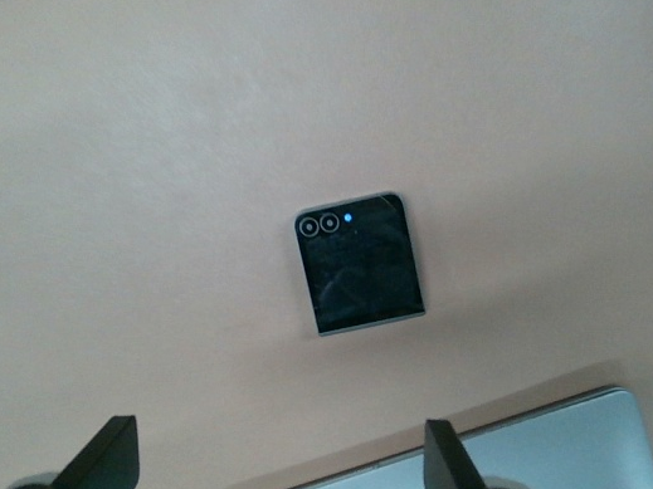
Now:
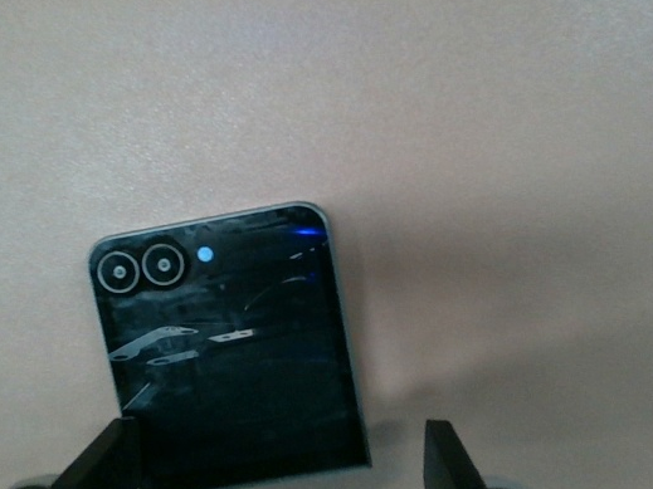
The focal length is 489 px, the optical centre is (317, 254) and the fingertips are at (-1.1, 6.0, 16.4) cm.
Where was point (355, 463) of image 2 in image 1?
[417, 311]
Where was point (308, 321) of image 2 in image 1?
[395, 246]
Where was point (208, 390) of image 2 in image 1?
[350, 281]
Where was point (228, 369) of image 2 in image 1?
[360, 271]
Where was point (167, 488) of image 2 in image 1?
[331, 327]
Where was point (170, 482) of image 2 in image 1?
[332, 324]
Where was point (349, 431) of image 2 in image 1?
[415, 296]
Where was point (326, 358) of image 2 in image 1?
[404, 263]
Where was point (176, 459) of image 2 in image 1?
[338, 316]
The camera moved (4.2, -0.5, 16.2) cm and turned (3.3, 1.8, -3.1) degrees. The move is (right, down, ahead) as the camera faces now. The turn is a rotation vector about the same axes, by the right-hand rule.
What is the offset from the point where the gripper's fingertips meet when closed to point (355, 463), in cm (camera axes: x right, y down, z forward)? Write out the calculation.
Same point in image 1: (417, 311)
Lens distortion: small
With the camera's turn undone = (417, 311) rotated by (-3.3, -1.8, 3.1) degrees = (398, 344)
Parallax in y = 344 - 463 = -119 px
Pixels from centre = 344 - 254 = 90 px
Depth = (focal length · move down - pixels from centre · move ahead) / parallax = (489 · (-0.5) - 90 · 16.2) / (-119) = (-244.5 - 1458) / (-119) = -1702.5 / (-119) = 14.3 cm
Right of the camera = (x - centre x) · depth / focal length = (355 - 317) · 14.3 / 489 = 1.1 cm
Down from the camera = (y - centre y) · depth / focal length = (463 - 254) · 14.3 / 489 = 6.1 cm
Offset = (right, down, depth) - fingertips = (1.1, 6.1, 14.3) - (-1.1, 6.0, 16.4) = (2.2, 0.1, -2.1) cm
Between the fingers? maybe
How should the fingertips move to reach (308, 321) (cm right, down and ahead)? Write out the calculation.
Same point in image 1: (395, 246)
Lens distortion: small
With the camera's turn undone = (395, 246) rotated by (-3.3, -1.8, 3.1) degrees = (379, 278)
Parallax in x = 379 - 308 = 71 px
Pixels from centre = 379 - 317 = 62 px
Depth = (focal length · move right - pixels from centre · move ahead) / parallax = (489 · 4.2 - 62 · 16.2) / 71 = (2053.8 - 1004.4) / 71 = 1049.4 / 71 = 14.8 cm
Right of the camera = (x - centre x) · depth / focal length = (308 - 317) · 14.8 / 489 = -0.3 cm
Down from the camera = (y - centre y) · depth / focal length = (321 - 254) · 14.8 / 489 = 2.0 cm
Offset = (right, down, depth) - fingertips = (-0.3, 2.0, 14.8) - (-1.1, 6.0, 16.4) = (0.8, -4.0, -1.6) cm
Between the fingers? no
